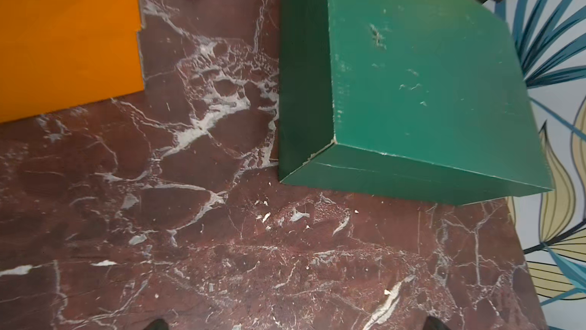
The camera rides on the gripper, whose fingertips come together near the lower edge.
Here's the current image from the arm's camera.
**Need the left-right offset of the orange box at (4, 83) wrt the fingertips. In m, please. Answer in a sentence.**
The lateral move that lines the hand up with the orange box at (4, 83) is 0.19m to the left.

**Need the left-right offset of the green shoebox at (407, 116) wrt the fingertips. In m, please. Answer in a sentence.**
The lateral move that lines the hand up with the green shoebox at (407, 116) is 0.10m to the right.

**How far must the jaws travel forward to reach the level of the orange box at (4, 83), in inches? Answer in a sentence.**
Depth-wise, along the approach, the orange box at (4, 83) lies in front of the fingers by 5in.

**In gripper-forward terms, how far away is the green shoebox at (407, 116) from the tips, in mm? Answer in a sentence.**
Along the tool axis, the green shoebox at (407, 116) sits beyond the tool tip by 169mm.

